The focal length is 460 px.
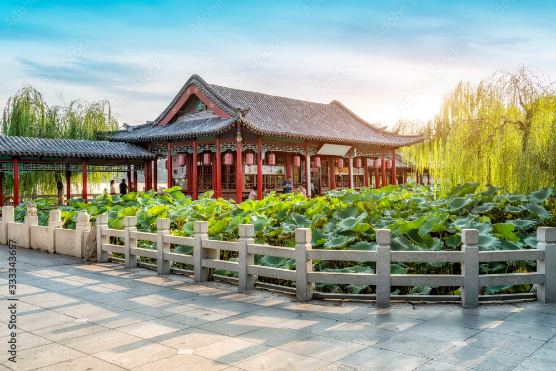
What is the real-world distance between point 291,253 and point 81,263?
4972 millimetres

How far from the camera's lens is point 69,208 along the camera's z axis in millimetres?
13477

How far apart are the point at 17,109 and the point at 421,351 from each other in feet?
70.6

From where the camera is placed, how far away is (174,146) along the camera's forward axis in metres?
19.9

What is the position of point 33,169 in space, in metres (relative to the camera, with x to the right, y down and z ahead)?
(-8.78, -0.56, 16.59)

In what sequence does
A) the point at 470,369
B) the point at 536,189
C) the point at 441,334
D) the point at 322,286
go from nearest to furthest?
the point at 470,369
the point at 441,334
the point at 322,286
the point at 536,189

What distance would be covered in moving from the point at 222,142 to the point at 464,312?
13889mm

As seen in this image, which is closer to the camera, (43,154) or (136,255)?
(136,255)

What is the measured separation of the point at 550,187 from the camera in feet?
24.7

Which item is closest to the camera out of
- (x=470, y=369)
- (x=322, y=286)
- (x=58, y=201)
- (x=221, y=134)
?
(x=470, y=369)

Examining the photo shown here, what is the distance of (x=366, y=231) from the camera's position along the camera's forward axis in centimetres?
742

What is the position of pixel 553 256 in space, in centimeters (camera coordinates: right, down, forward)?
(332, 86, 557)

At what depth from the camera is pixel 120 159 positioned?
19.7m

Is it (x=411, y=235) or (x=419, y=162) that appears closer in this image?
(x=411, y=235)

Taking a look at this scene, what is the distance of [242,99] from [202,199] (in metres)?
9.42

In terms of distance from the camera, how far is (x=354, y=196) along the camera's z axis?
29.0ft

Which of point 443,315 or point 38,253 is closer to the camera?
point 443,315

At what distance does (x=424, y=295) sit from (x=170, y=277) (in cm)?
397

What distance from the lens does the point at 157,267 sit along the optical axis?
26.8 ft

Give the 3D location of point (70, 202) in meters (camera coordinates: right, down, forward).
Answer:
(-6.46, 0.54, 14.36)

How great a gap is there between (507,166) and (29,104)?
20.1 metres

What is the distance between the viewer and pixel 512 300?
5.66 metres

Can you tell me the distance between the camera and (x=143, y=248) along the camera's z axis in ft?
29.0
